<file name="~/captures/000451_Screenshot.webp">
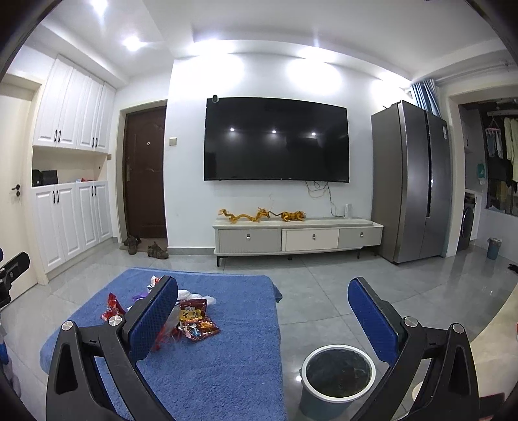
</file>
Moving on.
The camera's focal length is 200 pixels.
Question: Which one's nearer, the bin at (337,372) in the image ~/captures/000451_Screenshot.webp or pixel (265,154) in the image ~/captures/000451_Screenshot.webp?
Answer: The bin at (337,372) in the image ~/captures/000451_Screenshot.webp.

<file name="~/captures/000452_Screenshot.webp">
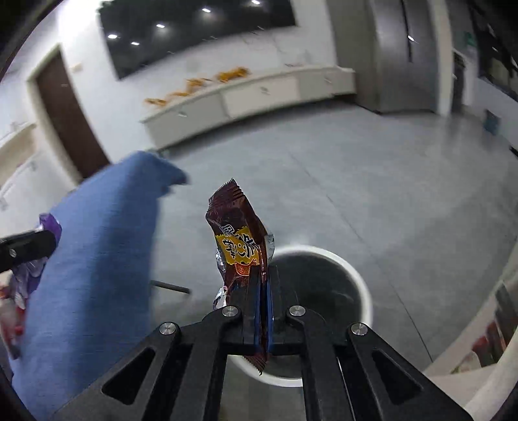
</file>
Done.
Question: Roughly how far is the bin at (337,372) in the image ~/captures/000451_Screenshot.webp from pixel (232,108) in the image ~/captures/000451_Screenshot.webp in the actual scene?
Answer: Approx. 7.0 ft.

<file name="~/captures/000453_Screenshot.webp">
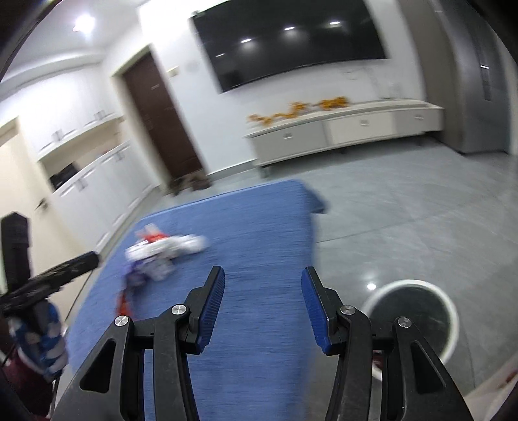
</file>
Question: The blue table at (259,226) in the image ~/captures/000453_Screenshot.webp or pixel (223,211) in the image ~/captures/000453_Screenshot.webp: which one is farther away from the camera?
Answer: Pixel (223,211) in the image ~/captures/000453_Screenshot.webp.

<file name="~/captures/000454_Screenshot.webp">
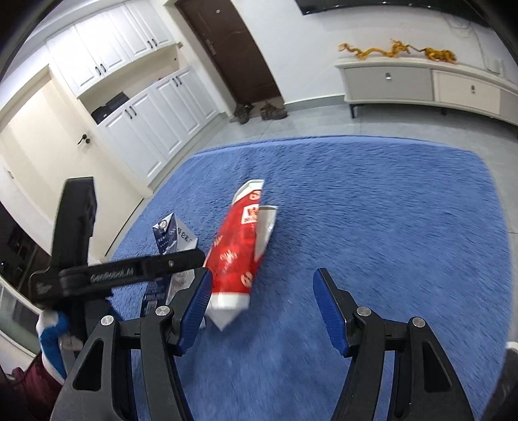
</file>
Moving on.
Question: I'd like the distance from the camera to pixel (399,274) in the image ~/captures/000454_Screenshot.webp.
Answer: Approx. 0.4 ft.

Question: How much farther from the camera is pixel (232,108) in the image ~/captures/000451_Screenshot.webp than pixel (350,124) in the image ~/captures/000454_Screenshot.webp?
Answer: 2.1 ft.

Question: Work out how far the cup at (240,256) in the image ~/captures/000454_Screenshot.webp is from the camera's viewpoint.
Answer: Approx. 0.5 ft.

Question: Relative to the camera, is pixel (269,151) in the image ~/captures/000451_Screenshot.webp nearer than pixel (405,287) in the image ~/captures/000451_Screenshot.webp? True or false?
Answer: False.

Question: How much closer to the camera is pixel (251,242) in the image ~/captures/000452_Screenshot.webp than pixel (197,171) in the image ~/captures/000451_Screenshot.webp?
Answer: 6.0 ft.

